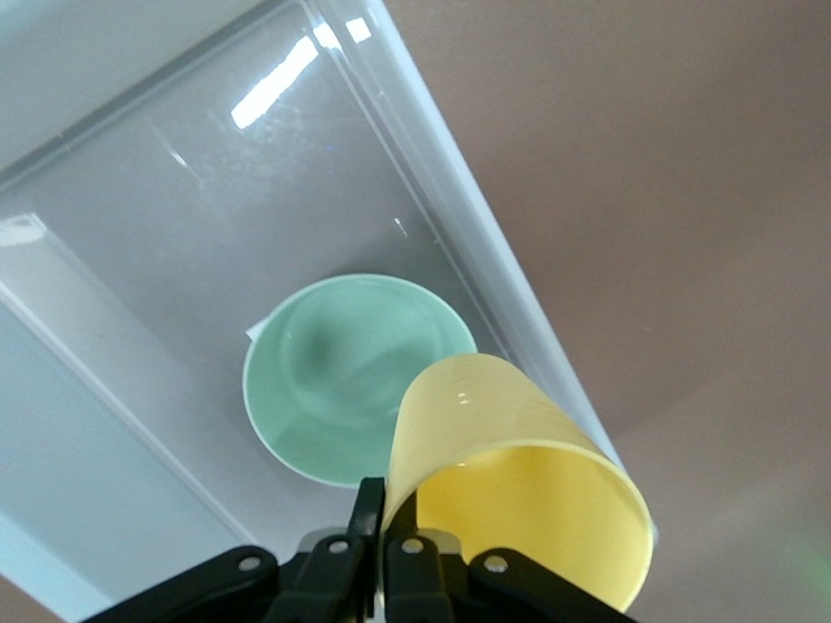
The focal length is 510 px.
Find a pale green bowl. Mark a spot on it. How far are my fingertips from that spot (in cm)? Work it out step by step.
Where the fingertips would meet: at (387, 507), depth ≈ 16.4 cm
Pale green bowl: at (331, 377), depth ≈ 30.5 cm
Ahead = object depth − fingertip depth = 30.5 − 16.4 = 14.1 cm
Right of the fingertips ≈ -4.3 cm
Down from the fingertips ≈ -2.6 cm
Distance = √(ahead² + right² + down²) = √(14.1² + (-4.3)² + (-2.6)²) = 15.0 cm
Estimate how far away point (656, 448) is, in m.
0.359
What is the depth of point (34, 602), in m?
0.331
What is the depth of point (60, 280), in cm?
26.5
